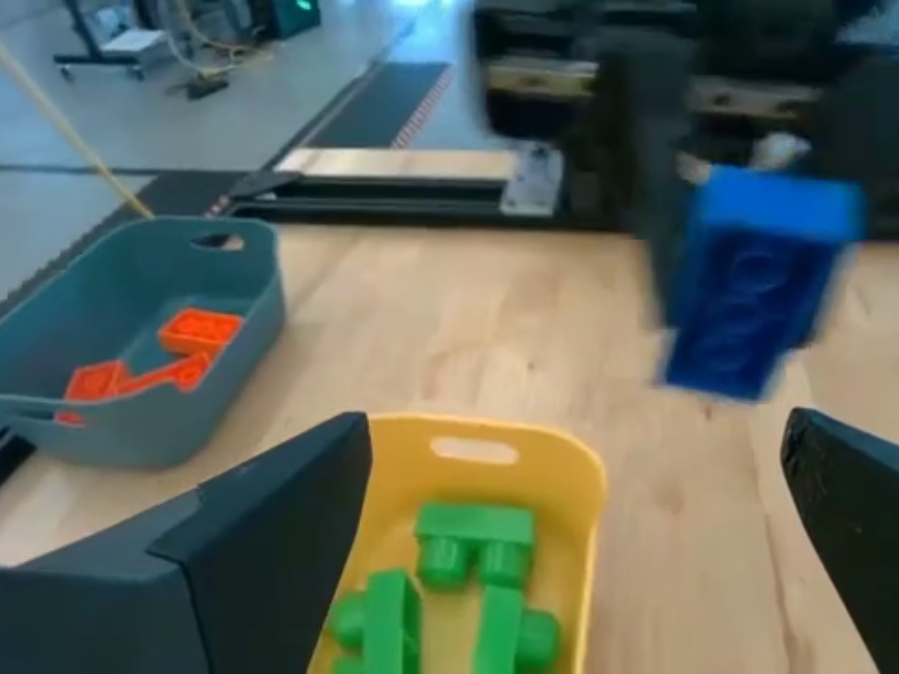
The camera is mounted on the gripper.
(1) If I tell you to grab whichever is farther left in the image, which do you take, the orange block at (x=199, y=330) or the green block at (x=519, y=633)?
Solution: The orange block
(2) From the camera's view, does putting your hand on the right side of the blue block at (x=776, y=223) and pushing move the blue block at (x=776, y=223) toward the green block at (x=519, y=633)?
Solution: Yes
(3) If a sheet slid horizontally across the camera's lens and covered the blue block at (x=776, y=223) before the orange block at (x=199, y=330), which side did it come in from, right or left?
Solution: Right
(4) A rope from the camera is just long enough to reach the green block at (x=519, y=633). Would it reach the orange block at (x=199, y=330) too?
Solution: No
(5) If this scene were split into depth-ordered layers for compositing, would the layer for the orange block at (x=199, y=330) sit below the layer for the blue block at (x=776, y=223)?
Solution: Yes
